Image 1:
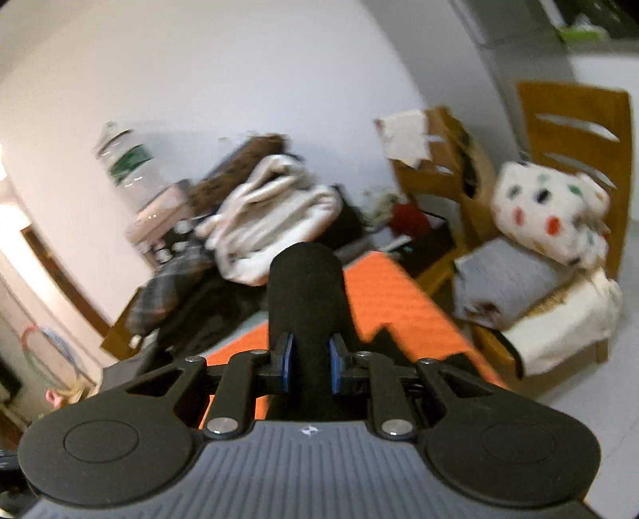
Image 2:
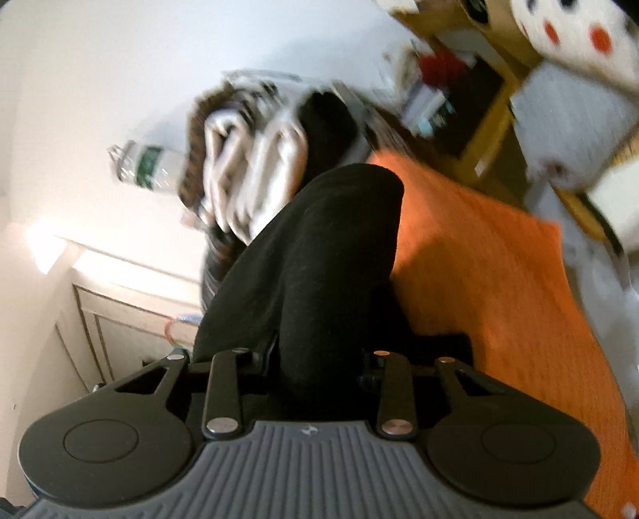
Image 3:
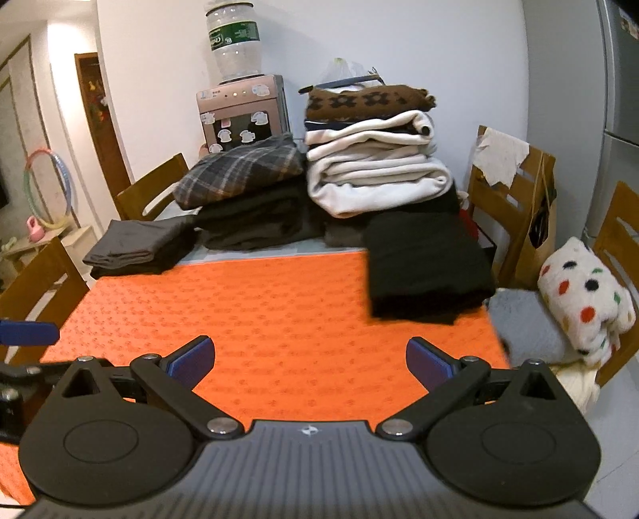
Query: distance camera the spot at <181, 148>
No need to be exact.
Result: Approximately 1.15 m
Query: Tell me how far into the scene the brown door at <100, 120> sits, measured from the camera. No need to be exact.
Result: Approximately 2.52 m
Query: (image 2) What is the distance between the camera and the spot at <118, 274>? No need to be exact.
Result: Approximately 2.94 m
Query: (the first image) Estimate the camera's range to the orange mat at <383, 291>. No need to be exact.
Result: Approximately 0.44 m
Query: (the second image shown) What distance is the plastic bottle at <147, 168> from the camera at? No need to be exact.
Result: Approximately 0.94 m
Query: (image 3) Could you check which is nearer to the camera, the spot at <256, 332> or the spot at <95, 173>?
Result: The spot at <256, 332>
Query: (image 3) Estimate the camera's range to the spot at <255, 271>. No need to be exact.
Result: Approximately 0.54 m
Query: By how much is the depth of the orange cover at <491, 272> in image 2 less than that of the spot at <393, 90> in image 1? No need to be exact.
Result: 0.86 m
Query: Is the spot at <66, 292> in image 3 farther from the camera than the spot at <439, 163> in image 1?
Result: No
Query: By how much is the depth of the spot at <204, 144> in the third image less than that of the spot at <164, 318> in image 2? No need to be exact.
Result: 2.24 m
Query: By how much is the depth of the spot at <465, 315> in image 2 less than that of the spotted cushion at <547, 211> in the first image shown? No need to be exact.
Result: 0.27 m
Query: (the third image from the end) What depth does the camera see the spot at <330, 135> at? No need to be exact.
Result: Approximately 1.15 m
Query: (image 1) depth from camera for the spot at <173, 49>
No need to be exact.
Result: Approximately 0.89 m
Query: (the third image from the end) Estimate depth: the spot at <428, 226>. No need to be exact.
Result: Approximately 0.98 m
